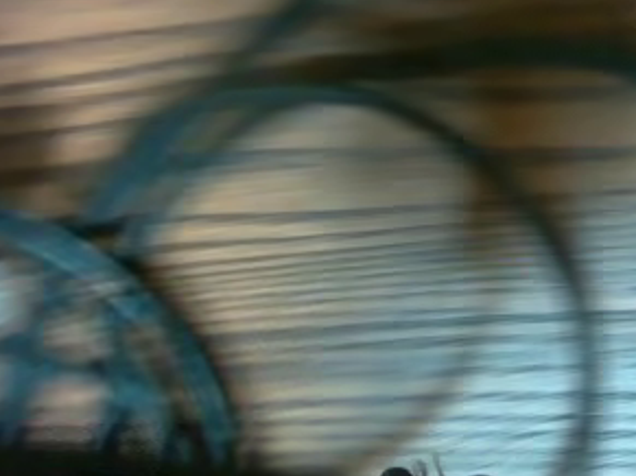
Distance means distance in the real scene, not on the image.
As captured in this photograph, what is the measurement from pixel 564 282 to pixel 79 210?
87 mm

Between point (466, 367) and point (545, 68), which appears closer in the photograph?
point (545, 68)

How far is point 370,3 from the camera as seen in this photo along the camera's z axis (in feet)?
0.350

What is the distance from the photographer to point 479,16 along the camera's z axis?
10.2 cm

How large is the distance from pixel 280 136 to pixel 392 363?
4.5cm

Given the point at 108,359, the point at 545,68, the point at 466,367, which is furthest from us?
the point at 108,359

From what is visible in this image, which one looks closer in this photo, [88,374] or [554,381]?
[554,381]

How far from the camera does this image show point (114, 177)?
0.433ft

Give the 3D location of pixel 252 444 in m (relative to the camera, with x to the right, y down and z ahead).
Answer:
(-0.012, 0.042, 0.147)

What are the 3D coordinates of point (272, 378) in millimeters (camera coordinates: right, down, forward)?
(-8, 27, 139)

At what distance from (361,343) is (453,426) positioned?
0.024 metres

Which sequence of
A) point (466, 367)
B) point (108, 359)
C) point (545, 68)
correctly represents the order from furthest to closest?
point (108, 359) > point (466, 367) > point (545, 68)

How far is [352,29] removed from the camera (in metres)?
0.109

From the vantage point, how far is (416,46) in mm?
107

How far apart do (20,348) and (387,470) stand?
77 millimetres

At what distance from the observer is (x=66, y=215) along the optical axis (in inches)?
5.44

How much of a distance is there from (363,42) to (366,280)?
0.040 metres

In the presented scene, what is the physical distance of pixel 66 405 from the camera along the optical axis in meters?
0.156

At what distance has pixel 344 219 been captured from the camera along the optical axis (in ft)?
0.399

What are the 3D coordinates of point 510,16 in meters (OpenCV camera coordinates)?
(0.028, -0.032, 0.101)

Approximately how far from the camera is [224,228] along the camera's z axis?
0.424 ft

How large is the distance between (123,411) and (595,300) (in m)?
0.096

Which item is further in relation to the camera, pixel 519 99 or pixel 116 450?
pixel 116 450
